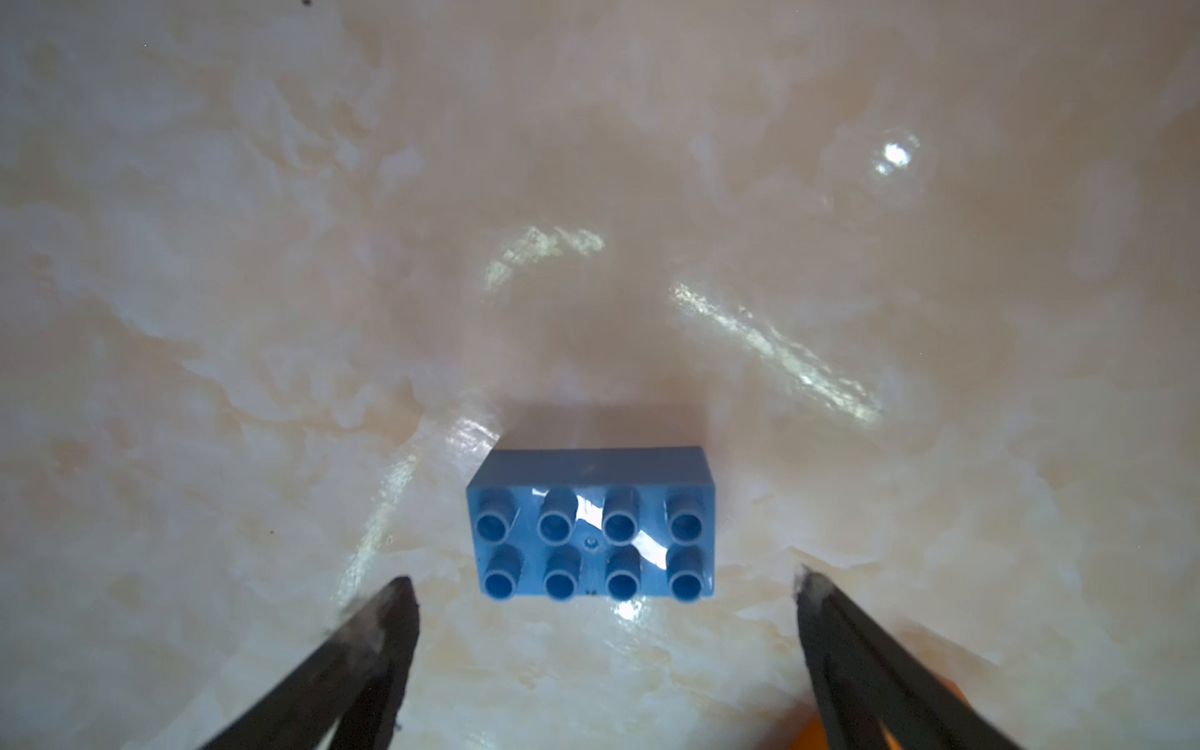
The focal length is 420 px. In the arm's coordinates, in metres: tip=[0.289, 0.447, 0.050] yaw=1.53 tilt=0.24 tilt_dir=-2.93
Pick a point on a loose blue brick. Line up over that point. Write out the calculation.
Loose blue brick: at (590, 522)
Going straight down, the gripper lands at: (601, 584)
Offset right in the picture: about -0.003 m
Offset up in the picture: about 0.013 m
Picture right, in the arm's axes = (cos(yaw), sin(yaw)) = (cos(1.53), sin(1.53)) = (0.041, 0.999)
Picture up, in the arm's axes = (-sin(yaw), cos(yaw)) = (-0.999, 0.041)
Move = offset right * picture right + offset up * picture up = -0.003 * (0.041, 0.999) + 0.013 * (-0.999, 0.041) = (-0.013, -0.002) m
Goal = tip + move = (0.289, 0.447) + (-0.013, -0.002) = (0.276, 0.445) m
Distance to move = sqrt((-0.013)^2 + (-0.002)^2) = 0.013 m
Already lined up (within 0.02 m)? 0.013 < 0.02, so yes
